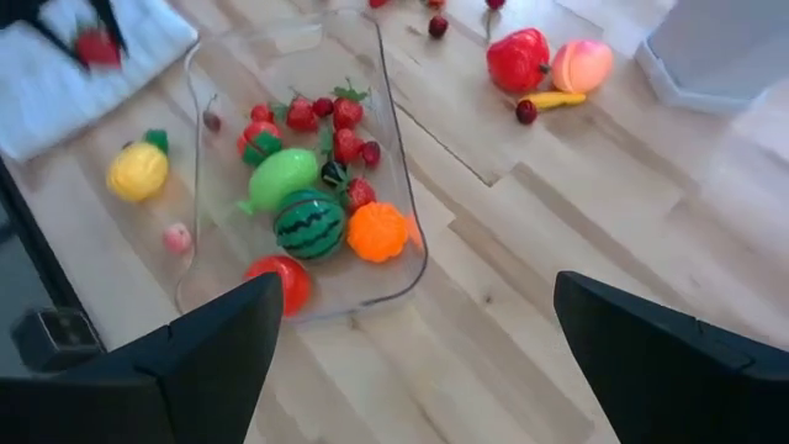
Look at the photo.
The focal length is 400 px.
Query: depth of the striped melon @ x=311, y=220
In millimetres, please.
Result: I'd say 323 millimetres.
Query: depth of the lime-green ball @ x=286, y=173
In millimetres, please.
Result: I'd say 358 millimetres.
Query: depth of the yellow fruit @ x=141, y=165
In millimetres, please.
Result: I'd say 383 millimetres.
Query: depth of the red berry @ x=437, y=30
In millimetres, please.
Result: I'd say 448 millimetres.
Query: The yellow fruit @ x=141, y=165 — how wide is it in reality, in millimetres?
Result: Looks like 57 millimetres.
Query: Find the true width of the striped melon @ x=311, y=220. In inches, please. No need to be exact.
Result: Roughly 2 inches.
